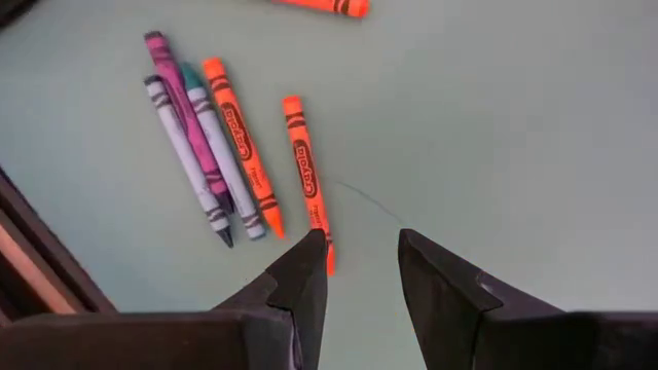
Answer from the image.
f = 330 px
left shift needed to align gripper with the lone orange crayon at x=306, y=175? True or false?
True
